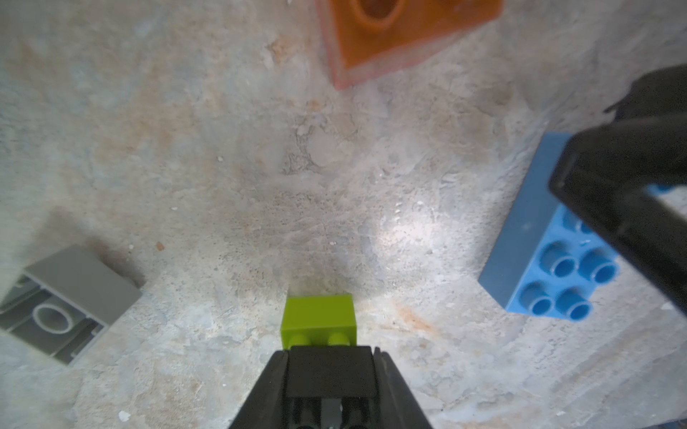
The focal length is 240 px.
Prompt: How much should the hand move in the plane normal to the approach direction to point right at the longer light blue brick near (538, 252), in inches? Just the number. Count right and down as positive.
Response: [2.8, -1.7]

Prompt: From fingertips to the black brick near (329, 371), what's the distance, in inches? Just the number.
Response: 0.7

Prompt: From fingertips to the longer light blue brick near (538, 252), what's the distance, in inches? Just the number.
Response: 3.3

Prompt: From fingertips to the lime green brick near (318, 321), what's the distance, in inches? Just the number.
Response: 0.6

